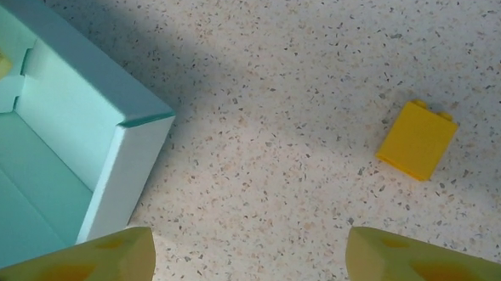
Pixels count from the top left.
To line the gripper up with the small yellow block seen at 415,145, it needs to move 0.099 m to the right.
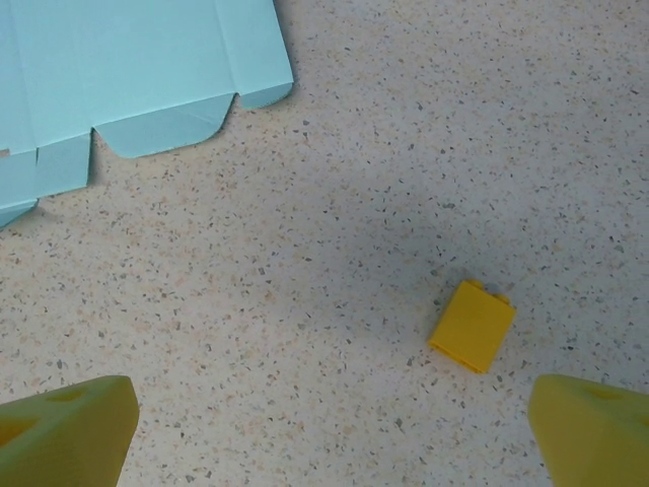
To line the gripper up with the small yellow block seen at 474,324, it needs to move 0.075 m to the right.
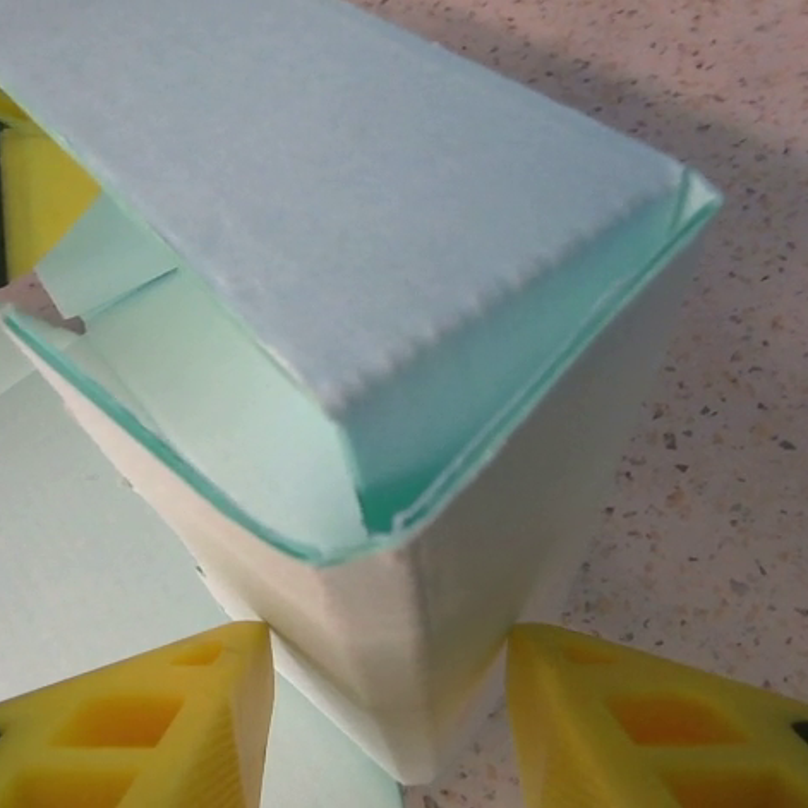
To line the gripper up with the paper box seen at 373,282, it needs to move 0.002 m to the left.
